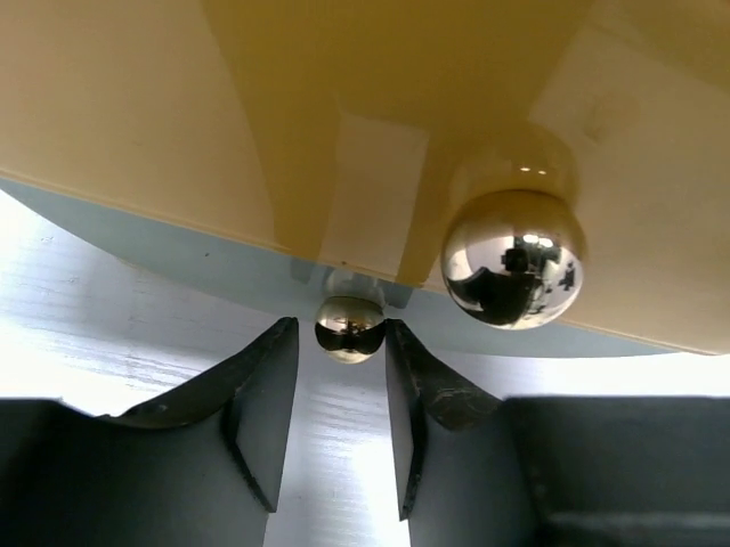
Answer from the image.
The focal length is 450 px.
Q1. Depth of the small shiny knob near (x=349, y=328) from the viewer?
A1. approx. 133 millimetres

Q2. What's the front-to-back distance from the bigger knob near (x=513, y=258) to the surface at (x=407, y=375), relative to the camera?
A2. approx. 23 millimetres

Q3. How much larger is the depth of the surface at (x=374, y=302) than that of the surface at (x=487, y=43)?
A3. approx. 78 millimetres

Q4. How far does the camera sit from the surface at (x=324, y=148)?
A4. approx. 78 millimetres

